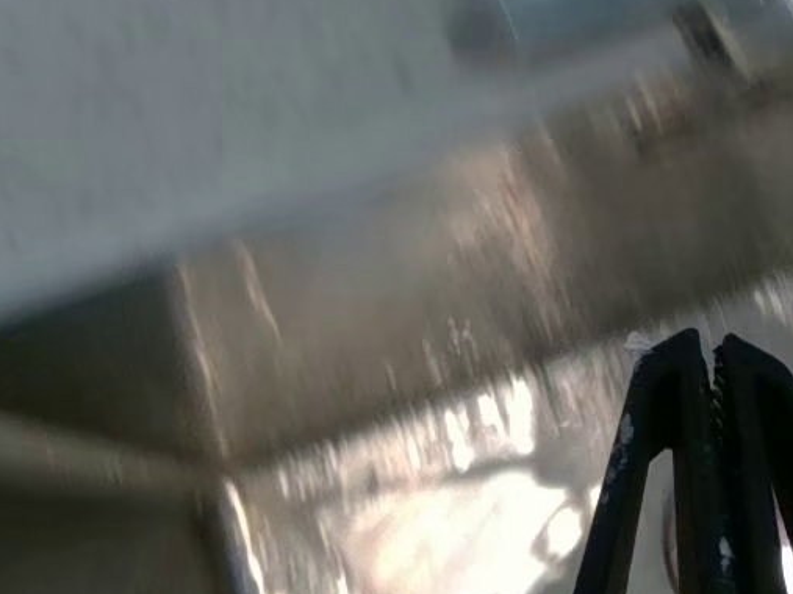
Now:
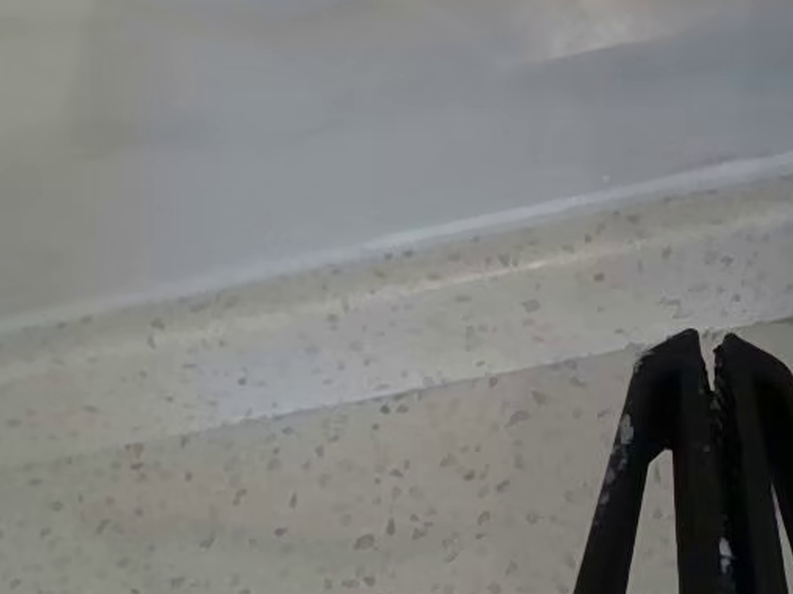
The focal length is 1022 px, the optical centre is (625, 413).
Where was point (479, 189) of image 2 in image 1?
out of view
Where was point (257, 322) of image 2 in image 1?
out of view
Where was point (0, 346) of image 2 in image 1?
out of view
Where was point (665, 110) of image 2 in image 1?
out of view
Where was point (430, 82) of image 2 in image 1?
out of view
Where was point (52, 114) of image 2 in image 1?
out of view
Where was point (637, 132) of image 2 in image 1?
out of view
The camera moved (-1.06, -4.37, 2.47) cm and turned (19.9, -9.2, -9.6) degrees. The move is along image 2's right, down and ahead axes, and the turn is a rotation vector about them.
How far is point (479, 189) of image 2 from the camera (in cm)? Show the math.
Same point in image 1: out of view, so can't triangulate
Depth ≈ 26.1 cm
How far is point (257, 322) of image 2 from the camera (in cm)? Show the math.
Same point in image 1: out of view, so can't triangulate
Depth ≈ 27.2 cm
